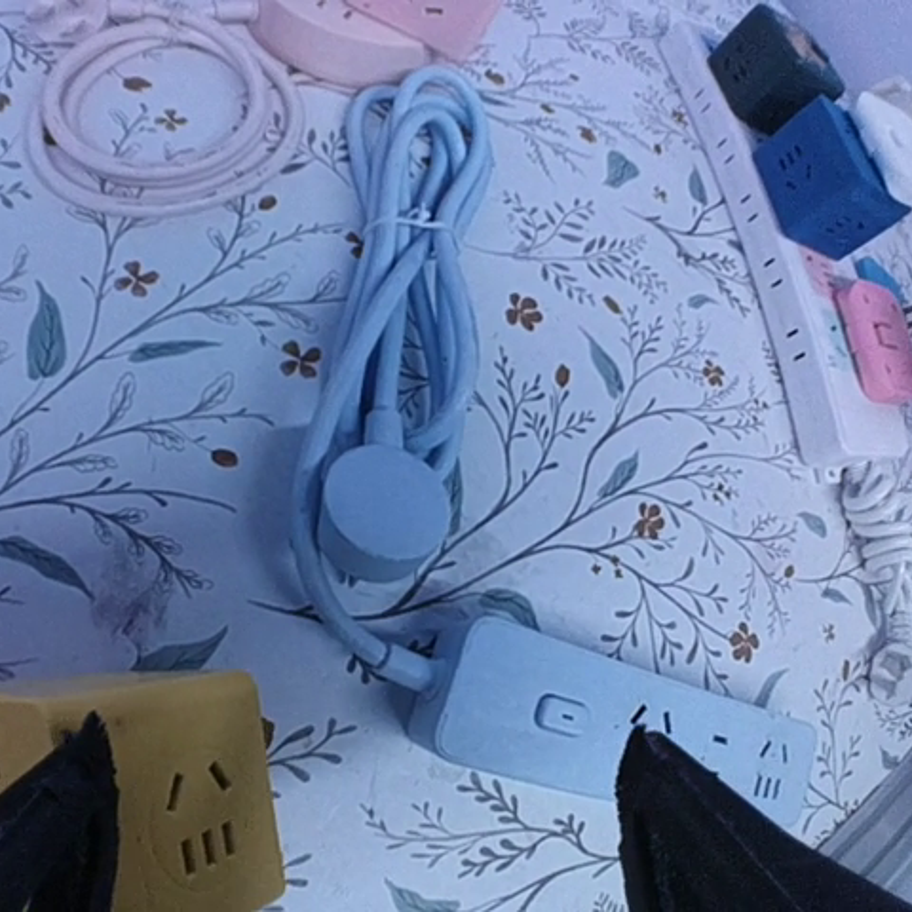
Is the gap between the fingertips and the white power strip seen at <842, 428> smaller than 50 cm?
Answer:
yes
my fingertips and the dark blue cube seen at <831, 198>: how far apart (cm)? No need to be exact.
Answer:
33 cm
